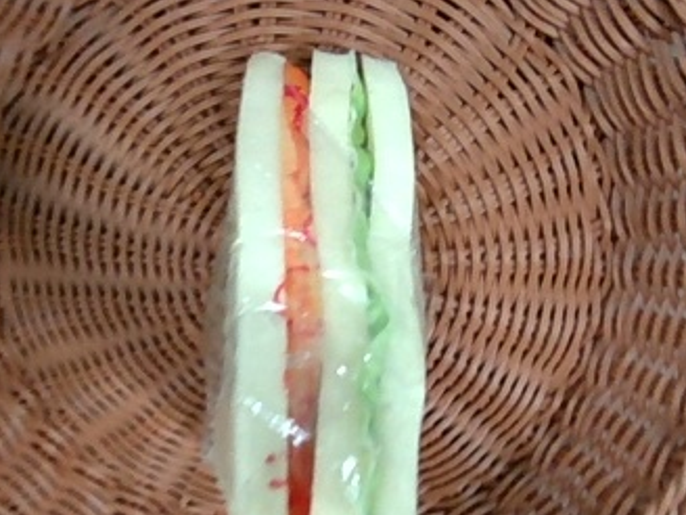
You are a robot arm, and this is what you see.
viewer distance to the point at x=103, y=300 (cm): 28
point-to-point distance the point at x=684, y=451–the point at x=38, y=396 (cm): 22
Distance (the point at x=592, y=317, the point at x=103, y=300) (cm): 17
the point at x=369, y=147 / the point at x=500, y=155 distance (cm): 6
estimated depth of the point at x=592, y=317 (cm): 29
